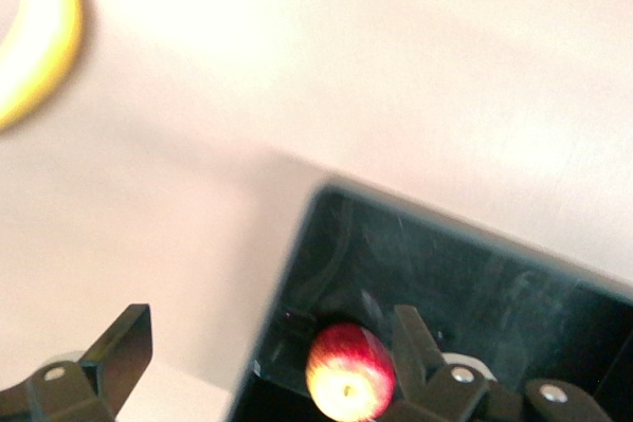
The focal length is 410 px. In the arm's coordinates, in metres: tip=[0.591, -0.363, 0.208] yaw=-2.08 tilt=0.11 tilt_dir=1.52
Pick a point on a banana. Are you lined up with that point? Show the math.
Banana: pixel (36, 54)
Where the gripper would land: (310, 208)
Gap right in the image ≈ -0.231 m
Gap up in the image ≈ 0.140 m
Image right, in the arm's axes = (cos(yaw), sin(yaw)) = (cos(-2.08), sin(-2.08)) = (-0.487, -0.873)
Image up, in the arm's axes = (-sin(yaw), cos(yaw)) = (0.873, -0.487)
Move = gap right × image right + gap up × image up = -0.231 × (-0.487, -0.873) + 0.140 × (0.873, -0.487) = (0.235, 0.133) m
Goal = tip + move = (0.591, -0.363) + (0.235, 0.133) = (0.826, -0.230) m
Length of the move = √(0.235² + 0.133²) = 0.270 m
Lined up (within 0.02 m)? 0.270 ≥ 0.02, so no
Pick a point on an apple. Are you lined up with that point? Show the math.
Apple: pixel (349, 366)
Where the gripper would land: (310, 208)
Gap right in the image ≈ 0.034 m
Gap up in the image ≈ -0.117 m
Image right, in the arm's axes = (cos(yaw), sin(yaw)) = (cos(-2.08), sin(-2.08)) = (-0.487, -0.873)
Image up, in the arm's axes = (-sin(yaw), cos(yaw)) = (0.873, -0.487)
Move = gap right × image right + gap up × image up = 0.034 × (-0.487, -0.873) + (-0.117) × (0.873, -0.487) = (-0.119, 0.027) m
Goal = tip + move = (0.591, -0.363) + (-0.119, 0.027) = (0.472, -0.336) m
Length of the move = √((-0.119)² + 0.027²) = 0.122 m
Lined up (within 0.02 m)? 0.122 ≥ 0.02, so no
